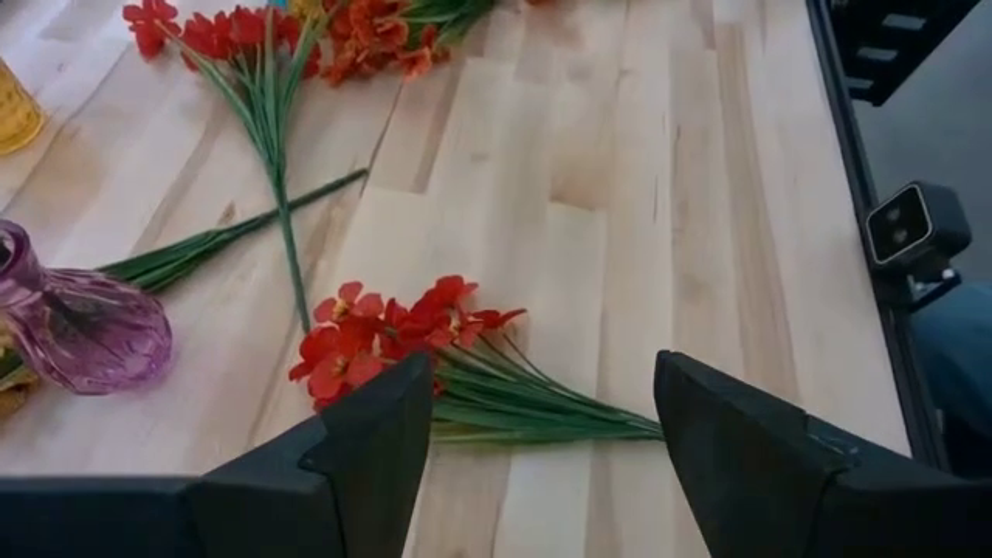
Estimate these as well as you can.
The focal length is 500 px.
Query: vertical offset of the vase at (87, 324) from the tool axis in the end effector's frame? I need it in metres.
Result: Down by 0.043 metres.
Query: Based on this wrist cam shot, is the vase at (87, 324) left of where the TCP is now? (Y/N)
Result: Y.
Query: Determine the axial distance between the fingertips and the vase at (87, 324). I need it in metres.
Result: Approx. 0.116 metres.
